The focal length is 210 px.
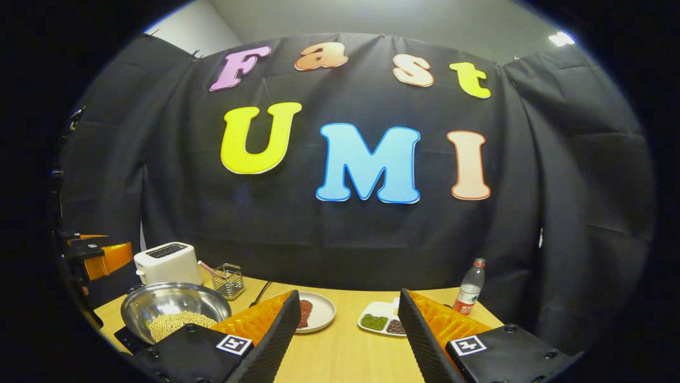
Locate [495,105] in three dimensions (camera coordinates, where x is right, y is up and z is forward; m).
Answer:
(0.720, 0.491, 0.677)

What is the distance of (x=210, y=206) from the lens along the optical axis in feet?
2.312

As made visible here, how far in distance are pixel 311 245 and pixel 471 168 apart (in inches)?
26.97

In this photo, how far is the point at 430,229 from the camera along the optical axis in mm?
661

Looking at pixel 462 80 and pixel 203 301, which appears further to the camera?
pixel 462 80

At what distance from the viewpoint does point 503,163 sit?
652 mm

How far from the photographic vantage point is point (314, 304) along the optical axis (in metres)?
0.517

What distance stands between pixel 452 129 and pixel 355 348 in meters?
0.880

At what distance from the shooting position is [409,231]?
667 millimetres

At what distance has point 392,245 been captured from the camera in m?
0.667

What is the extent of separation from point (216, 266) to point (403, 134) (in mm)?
953

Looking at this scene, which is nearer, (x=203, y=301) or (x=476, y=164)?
(x=203, y=301)

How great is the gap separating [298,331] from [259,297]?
0.659ft

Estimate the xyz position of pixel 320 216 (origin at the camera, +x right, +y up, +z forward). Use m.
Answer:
(-0.066, -0.097, 0.690)

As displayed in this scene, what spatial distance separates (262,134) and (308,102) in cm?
23.0

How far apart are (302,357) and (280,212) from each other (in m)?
0.528

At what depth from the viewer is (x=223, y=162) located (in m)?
0.714

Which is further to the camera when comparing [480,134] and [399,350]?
[480,134]

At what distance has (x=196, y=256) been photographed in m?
0.689

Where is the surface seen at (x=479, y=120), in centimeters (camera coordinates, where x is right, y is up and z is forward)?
(58.8, 36.5, 68.0)

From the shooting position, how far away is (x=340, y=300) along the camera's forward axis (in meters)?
0.560
